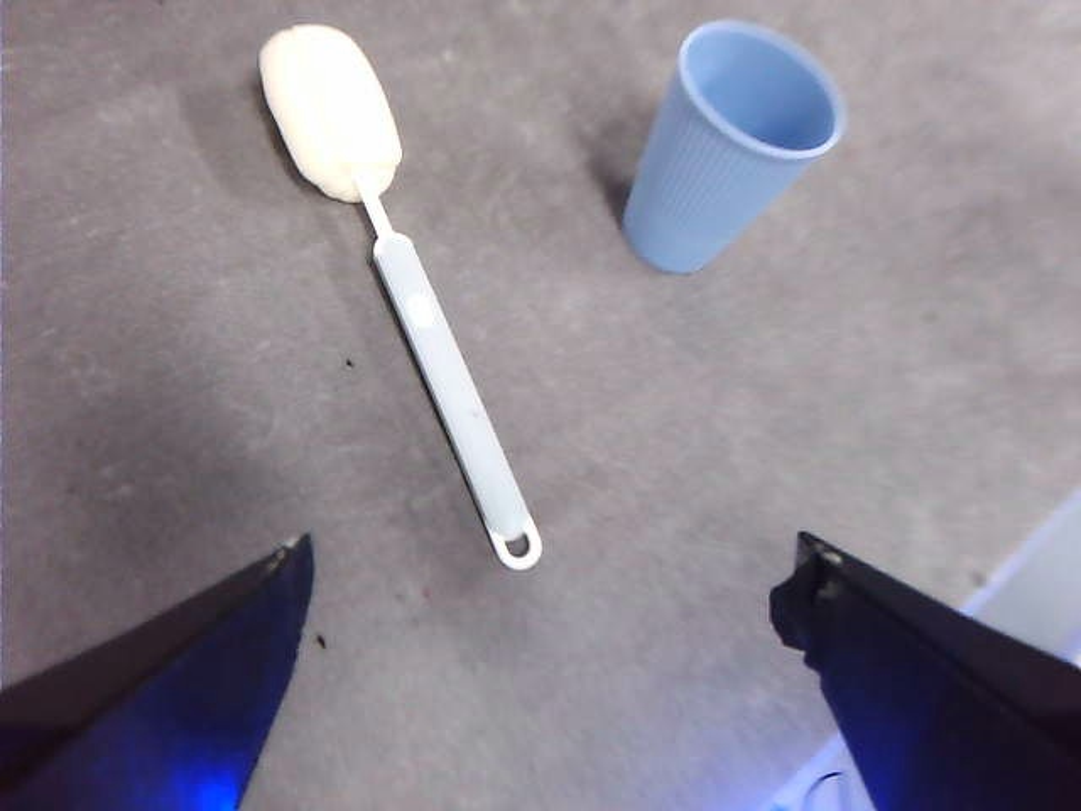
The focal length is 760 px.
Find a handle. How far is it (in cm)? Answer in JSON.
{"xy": [448, 379], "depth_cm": 34.0}
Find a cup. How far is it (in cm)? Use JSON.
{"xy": [752, 110], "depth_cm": 39.6}
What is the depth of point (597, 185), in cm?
44.4
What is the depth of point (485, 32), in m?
0.477
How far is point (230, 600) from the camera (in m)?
0.091
